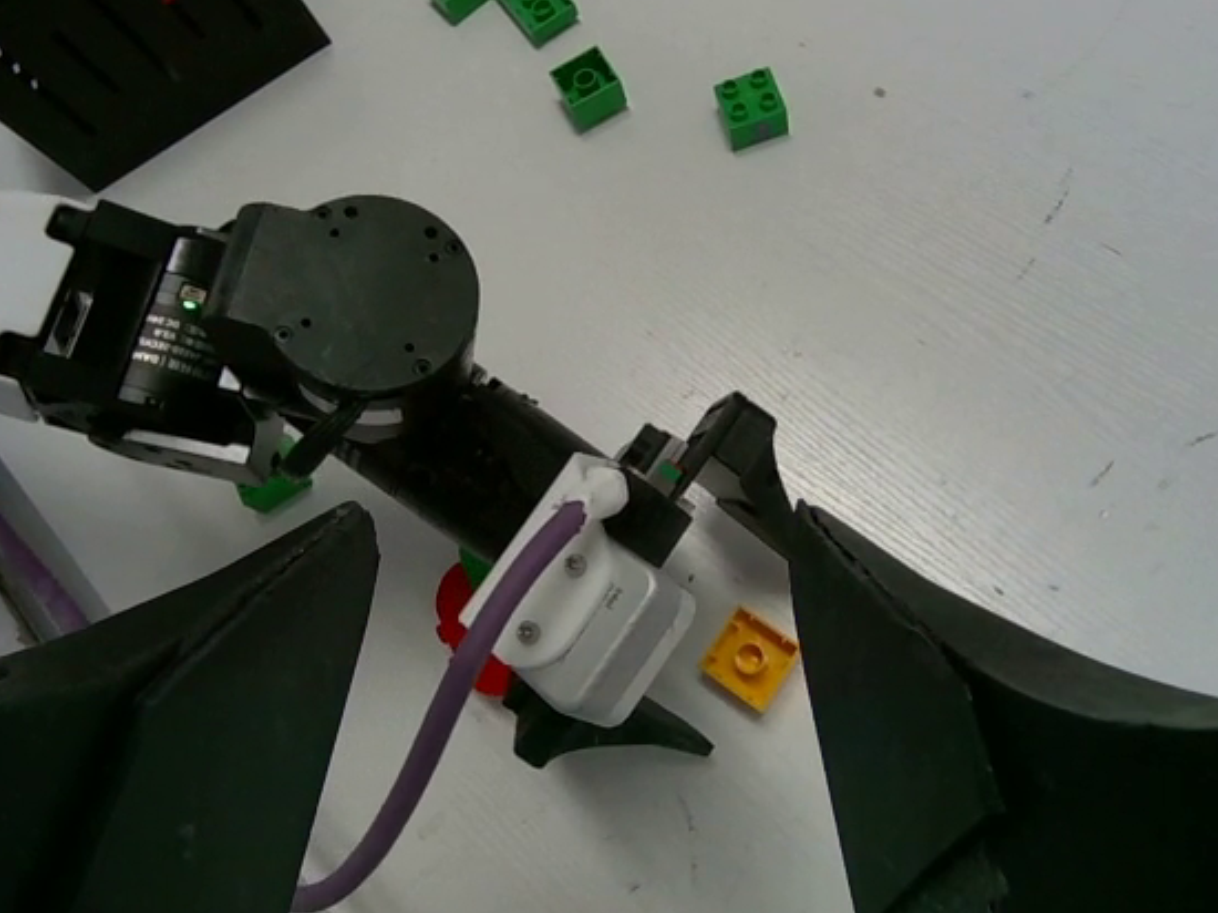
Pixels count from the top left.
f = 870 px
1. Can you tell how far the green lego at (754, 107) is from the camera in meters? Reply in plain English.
The depth is 0.456 metres.
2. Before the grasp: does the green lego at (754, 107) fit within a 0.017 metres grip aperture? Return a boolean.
False
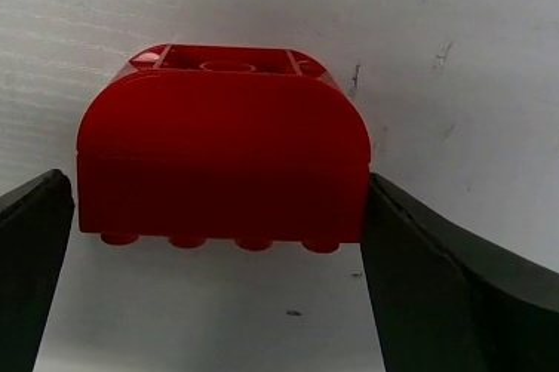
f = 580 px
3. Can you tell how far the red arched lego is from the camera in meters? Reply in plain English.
The depth is 0.122 metres.
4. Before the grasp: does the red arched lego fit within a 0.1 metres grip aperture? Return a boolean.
True
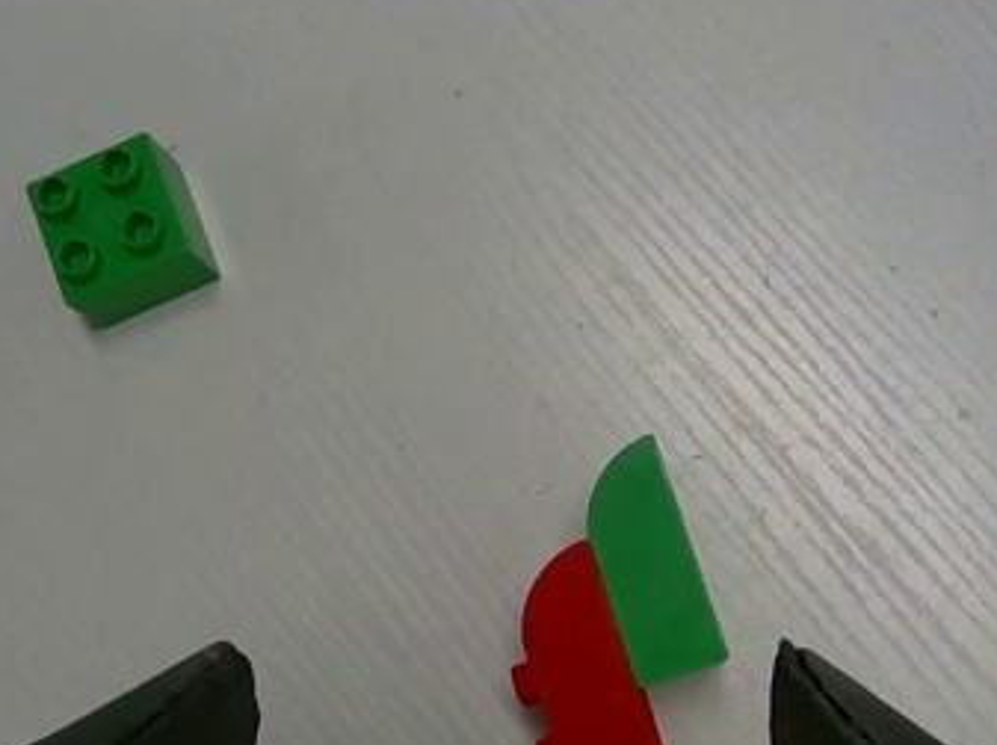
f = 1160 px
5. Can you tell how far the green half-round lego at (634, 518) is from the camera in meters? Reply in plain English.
The depth is 0.230 metres.
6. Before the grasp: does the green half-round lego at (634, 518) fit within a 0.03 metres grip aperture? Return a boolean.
True
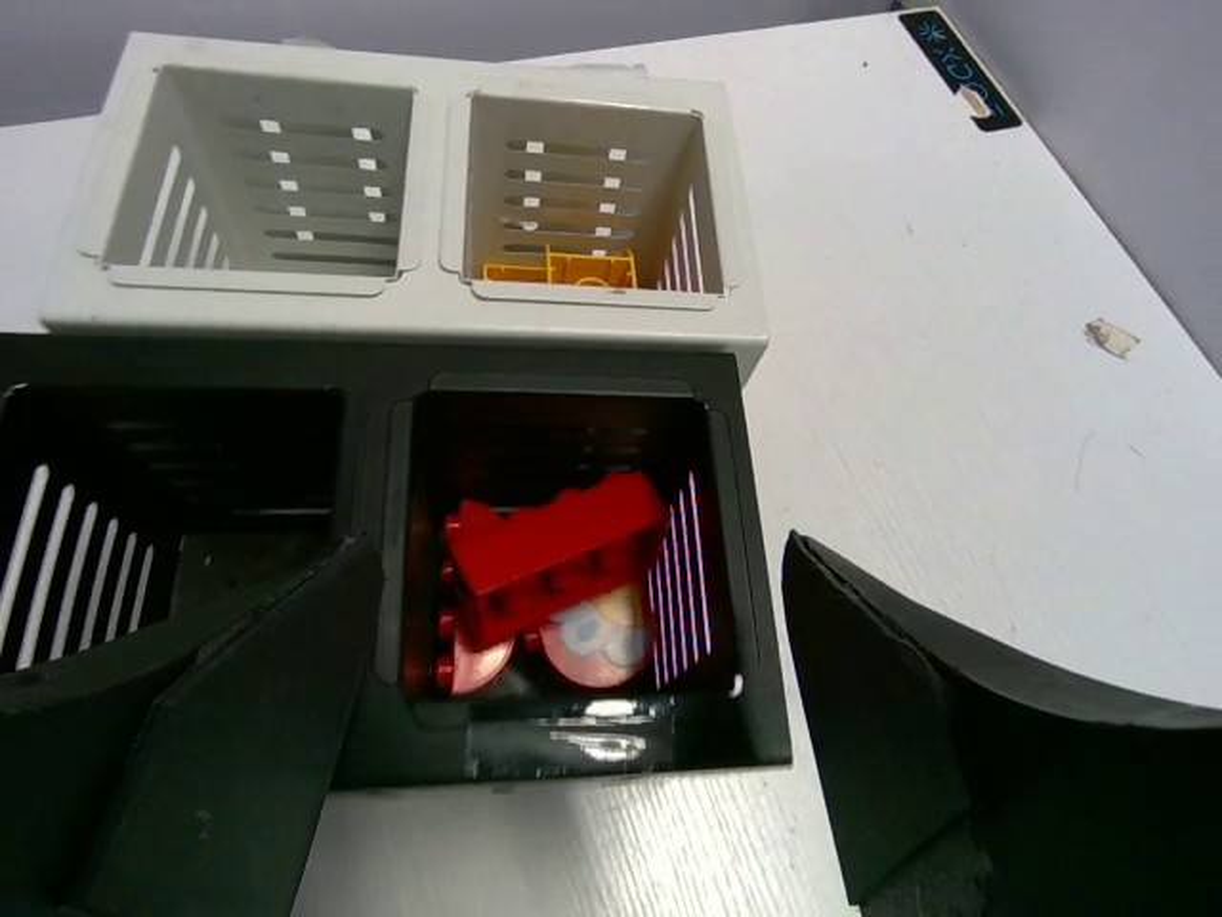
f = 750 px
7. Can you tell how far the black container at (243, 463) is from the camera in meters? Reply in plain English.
The depth is 0.218 metres.
